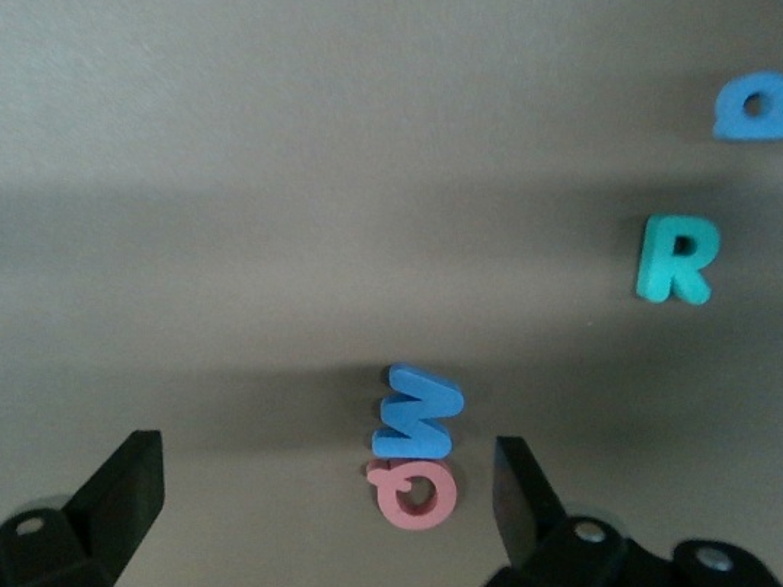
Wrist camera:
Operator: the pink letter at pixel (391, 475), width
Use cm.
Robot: 3.3 centimeters
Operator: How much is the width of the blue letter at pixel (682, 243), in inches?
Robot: 1.0 inches
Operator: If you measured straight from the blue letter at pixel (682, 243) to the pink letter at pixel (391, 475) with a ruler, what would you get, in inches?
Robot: 5.8 inches
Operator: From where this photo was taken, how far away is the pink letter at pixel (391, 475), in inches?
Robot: 9.1 inches
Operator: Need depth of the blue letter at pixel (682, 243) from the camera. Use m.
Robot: 0.219 meters
